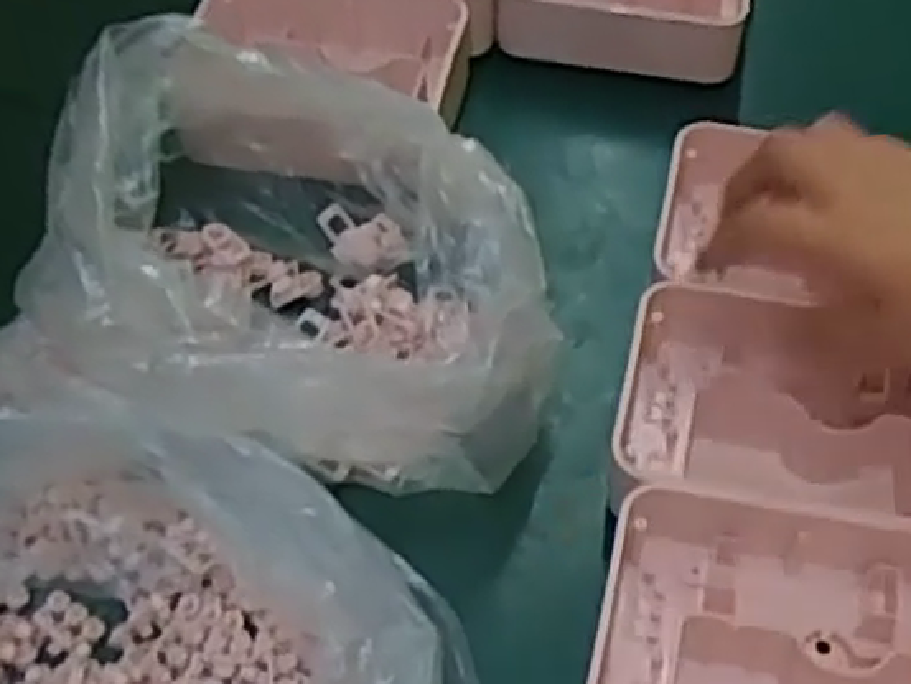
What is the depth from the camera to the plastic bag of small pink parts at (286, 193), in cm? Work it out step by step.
Edge pixels: (47, 172), (558, 350)
Actual size parallel to the image plane ≈ 21.3 cm
Apparent size = sqrt((558 - 47)^2 + (350 - 172)^2) = 541 px
Focal length ≈ 1200 px
Depth = focal length * actual size / apparent size = 1200 * 21.3 / 541 = 47.2 cm
